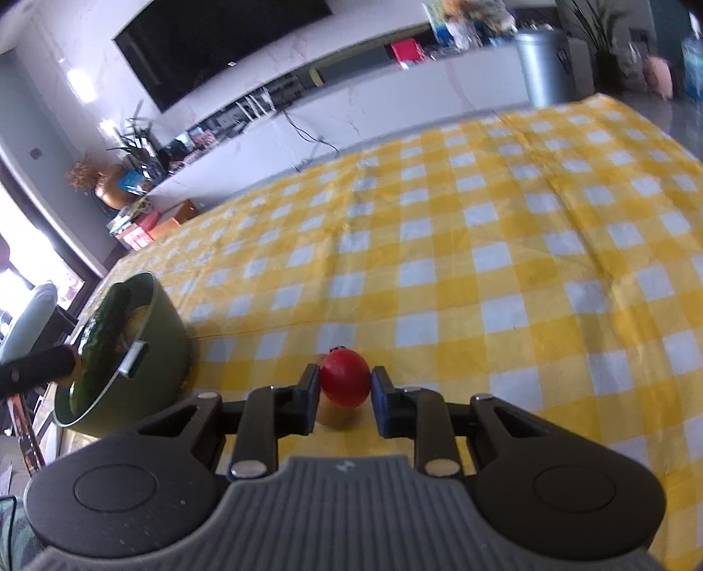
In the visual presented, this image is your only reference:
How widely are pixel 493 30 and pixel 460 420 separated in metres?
1.83

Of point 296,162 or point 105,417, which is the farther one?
point 296,162

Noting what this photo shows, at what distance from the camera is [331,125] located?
1509 millimetres

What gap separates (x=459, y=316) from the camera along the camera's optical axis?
0.714 feet

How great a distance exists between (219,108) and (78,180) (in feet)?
4.24

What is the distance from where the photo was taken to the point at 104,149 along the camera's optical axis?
183.8 centimetres

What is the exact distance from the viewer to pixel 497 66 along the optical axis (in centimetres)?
113.8

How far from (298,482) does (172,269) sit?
52.5 centimetres

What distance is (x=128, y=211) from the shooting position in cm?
186.6

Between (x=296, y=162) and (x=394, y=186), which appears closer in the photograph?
(x=394, y=186)

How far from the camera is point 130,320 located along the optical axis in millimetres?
299

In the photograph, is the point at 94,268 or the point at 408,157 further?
the point at 94,268

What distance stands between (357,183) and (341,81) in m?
1.48

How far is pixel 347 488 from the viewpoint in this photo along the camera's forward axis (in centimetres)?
5.0

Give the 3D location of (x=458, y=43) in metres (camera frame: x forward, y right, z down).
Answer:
(1.189, 0.552, -1.235)

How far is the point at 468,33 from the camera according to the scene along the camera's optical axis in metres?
1.13

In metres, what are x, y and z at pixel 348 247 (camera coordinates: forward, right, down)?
(0.321, 0.002, -0.047)

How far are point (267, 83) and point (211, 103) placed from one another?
1.296 ft

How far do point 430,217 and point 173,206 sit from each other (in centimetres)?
215.5

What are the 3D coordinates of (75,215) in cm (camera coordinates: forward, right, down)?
(198.1, -222.7, -66.5)

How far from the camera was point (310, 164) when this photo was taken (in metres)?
1.61

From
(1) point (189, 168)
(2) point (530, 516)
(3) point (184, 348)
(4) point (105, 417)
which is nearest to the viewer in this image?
(2) point (530, 516)

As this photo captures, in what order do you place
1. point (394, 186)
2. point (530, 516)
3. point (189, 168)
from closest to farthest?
point (530, 516) < point (394, 186) < point (189, 168)
